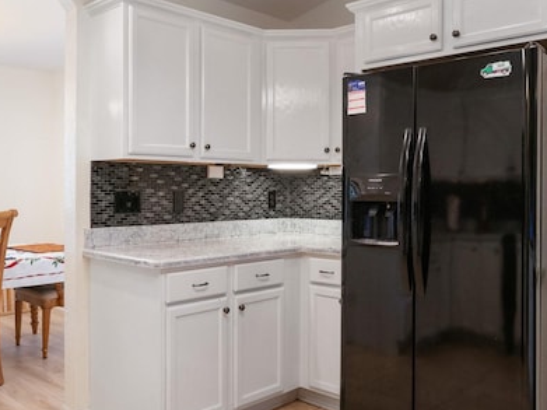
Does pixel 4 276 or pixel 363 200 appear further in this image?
pixel 4 276

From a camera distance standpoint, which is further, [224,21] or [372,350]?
[224,21]

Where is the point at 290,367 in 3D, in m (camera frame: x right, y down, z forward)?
(0.09, 0.89, 3.13)

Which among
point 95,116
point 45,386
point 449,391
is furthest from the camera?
point 45,386

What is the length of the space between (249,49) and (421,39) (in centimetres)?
106

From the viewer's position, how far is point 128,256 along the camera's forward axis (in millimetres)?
2591

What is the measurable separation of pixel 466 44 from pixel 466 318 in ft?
3.85

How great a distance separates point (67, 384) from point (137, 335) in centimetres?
63

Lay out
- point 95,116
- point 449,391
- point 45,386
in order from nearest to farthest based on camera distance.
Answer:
point 449,391 < point 95,116 < point 45,386

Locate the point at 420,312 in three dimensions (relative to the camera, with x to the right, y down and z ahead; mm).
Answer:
(609, 450, 2428)

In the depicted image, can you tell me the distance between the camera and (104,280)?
2.79 m

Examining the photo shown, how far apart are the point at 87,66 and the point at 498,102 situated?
6.39 ft

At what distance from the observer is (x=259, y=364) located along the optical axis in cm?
294

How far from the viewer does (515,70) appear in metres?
2.20

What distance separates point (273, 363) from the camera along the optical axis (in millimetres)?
3019

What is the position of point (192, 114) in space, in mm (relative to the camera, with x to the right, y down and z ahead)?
(-432, -482, 2993)

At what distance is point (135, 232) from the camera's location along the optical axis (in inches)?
121

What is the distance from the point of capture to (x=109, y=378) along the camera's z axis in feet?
9.06

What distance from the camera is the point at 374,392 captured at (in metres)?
2.60

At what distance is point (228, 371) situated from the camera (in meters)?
2.77

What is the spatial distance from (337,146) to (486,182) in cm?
128

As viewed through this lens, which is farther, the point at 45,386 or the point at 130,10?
the point at 45,386

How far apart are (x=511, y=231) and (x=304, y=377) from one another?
148cm
